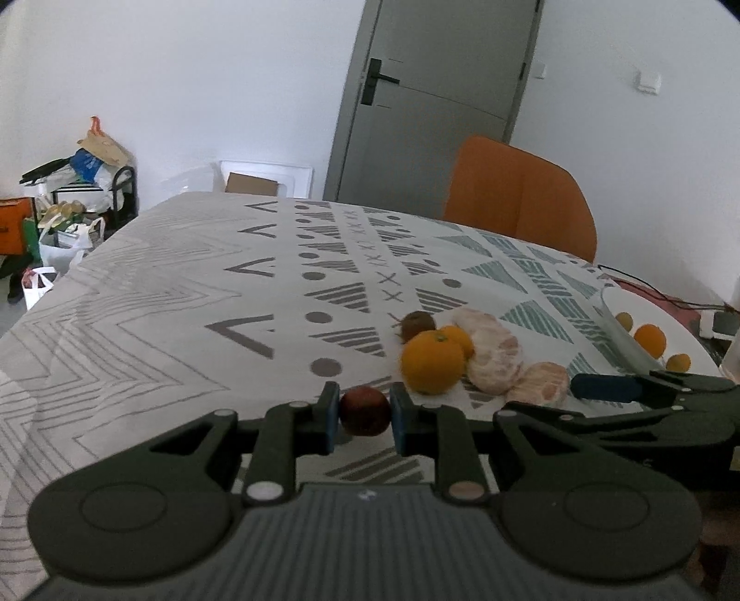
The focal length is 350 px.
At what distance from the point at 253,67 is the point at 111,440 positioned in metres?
1.656

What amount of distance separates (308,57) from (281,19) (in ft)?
0.805

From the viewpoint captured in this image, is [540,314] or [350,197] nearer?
[540,314]

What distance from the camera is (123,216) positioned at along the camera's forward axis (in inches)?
53.42

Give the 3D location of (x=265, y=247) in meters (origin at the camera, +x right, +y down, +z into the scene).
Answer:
(-0.096, -0.058, 0.311)

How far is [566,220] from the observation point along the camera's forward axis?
78.2 centimetres

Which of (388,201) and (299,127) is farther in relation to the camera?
(388,201)

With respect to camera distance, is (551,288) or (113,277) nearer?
(113,277)

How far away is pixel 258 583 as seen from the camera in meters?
0.035

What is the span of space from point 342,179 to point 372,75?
0.541 meters

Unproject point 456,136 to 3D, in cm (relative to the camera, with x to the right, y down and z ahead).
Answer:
(45.0, -86.7, 153.6)

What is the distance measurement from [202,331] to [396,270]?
0.176 metres

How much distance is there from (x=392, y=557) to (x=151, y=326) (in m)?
0.205

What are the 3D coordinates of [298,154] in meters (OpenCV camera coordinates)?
(-0.328, -0.735, 1.503)

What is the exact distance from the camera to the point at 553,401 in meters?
0.188

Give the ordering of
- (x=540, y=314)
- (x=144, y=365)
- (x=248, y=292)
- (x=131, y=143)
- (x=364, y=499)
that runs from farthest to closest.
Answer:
1. (x=131, y=143)
2. (x=540, y=314)
3. (x=248, y=292)
4. (x=144, y=365)
5. (x=364, y=499)

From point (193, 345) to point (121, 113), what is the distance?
71.03 inches

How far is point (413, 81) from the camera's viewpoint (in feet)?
4.450

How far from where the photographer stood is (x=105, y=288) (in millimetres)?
206

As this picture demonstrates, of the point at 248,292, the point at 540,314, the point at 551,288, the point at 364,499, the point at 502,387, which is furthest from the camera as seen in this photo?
the point at 551,288

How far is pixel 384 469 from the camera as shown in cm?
15.2

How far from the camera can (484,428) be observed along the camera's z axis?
0.096m

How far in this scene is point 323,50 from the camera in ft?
4.034
